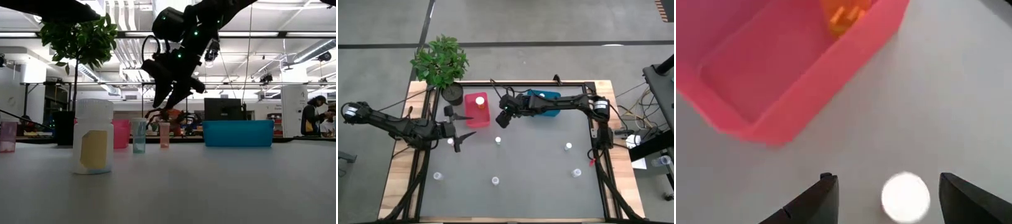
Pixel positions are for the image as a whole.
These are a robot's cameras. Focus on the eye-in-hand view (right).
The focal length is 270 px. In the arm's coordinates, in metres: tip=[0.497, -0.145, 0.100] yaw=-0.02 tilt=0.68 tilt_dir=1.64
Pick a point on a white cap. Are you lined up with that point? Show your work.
White cap: pixel (905, 198)
Going straight down, the gripper lands at: (895, 197)
Offset right in the image ≈ 0.006 m
Offset up in the image ≈ 0.000 m
Image right, in the arm's axes = (cos(yaw), sin(yaw)) = (cos(-0.02), sin(-0.02)) = (1.000, -0.020)
Image up, in the arm's axes = (-sin(yaw), cos(yaw)) = (0.020, 1.000)
Move = offset right · image right + offset up · image up = 0.006 · (1.000, -0.020) + 0.000 · (0.020, 1.000) = (0.006, 0.000) m
New position = tip + move = (0.497, -0.145) + (0.006, 0.000) = (0.503, -0.145) m
Distance to move = √(0.006² + 0.000²) = 0.006 m
Lined up (within 0.02 m)? 0.006 < 0.02, so yes
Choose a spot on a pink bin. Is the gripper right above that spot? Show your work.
Pink bin: pixel (764, 69)
Going straight down, the gripper lands at: (895, 197)
Offset right in the image ≈ -0.107 m
Offset up in the image ≈ 0.113 m
Image right, in the arm's axes = (cos(yaw), sin(yaw)) = (cos(-0.02), sin(-0.02)) = (1.000, -0.020)
Image up, in the arm's axes = (-sin(yaw), cos(yaw)) = (0.020, 1.000)
Move = offset right · image right + offset up · image up = -0.107 · (1.000, -0.020) + 0.113 · (0.020, 1.000) = (-0.105, 0.115) m
New position = tip + move = (0.497, -0.145) + (-0.105, 0.115) = (0.392, -0.030) m
Distance to move = √((-0.105)² + 0.115²) = 0.156 m
Lined up (within 0.02 m)? 0.156 ≥ 0.02, so no
